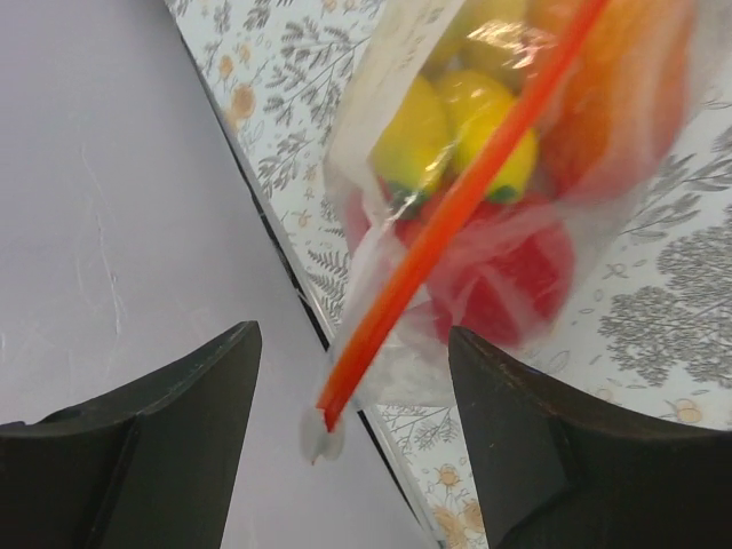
Prompt: Which lies at a shorter distance from the camera: the spot at pixel <283, 55> or the spot at pixel <653, 188>?
Response: the spot at pixel <653, 188>

Prompt: how far away is the spot at pixel <90, 412> from the camera in this shot
Response: 7.4cm

Prompt: Which has more distance from the camera: the spot at pixel <265, 294> or the spot at pixel <79, 339>?
Response: the spot at pixel <265, 294>

Prompt: How far is the spot at pixel <37, 145> from where the picture was taken?
Response: 33.9cm

Prompt: What's the depth of the spot at pixel <65, 64> in this frame?
Response: 38.4cm

